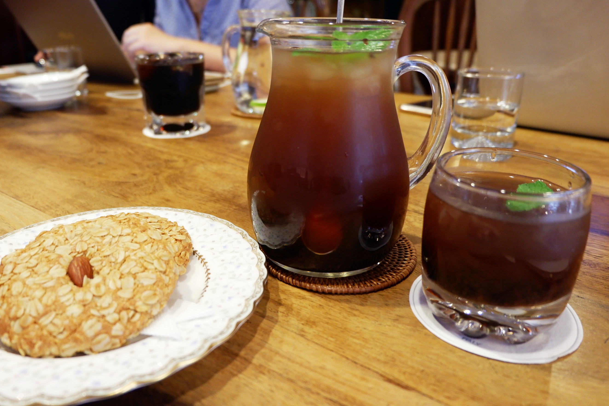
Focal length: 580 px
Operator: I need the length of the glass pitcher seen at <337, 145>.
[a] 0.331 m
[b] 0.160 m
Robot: b
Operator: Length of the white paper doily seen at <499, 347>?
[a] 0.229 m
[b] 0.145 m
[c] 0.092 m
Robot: c
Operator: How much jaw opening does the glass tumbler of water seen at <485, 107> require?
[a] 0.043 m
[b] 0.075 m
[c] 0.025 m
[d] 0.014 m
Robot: b
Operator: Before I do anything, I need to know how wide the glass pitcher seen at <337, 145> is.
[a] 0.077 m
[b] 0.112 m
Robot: b
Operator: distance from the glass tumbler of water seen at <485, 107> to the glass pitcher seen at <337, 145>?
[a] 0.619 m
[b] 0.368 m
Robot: b
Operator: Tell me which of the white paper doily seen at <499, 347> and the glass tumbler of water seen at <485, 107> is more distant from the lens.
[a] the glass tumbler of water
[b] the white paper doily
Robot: a
